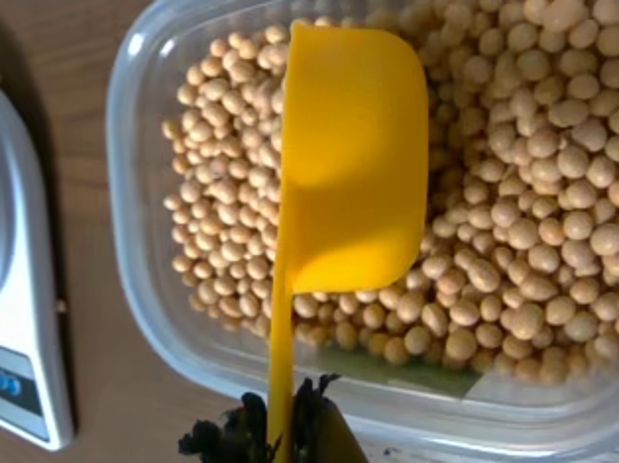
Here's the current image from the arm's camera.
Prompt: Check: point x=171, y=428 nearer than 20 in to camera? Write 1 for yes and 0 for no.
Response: 1

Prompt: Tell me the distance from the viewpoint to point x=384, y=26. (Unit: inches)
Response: Looks like 6.4 in.

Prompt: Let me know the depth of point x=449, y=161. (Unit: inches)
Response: That's 6.3 in.

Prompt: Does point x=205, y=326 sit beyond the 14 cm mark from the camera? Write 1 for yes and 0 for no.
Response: 1

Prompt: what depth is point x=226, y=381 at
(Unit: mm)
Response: It's about 184 mm away.

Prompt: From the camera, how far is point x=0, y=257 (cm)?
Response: About 33.1 cm.

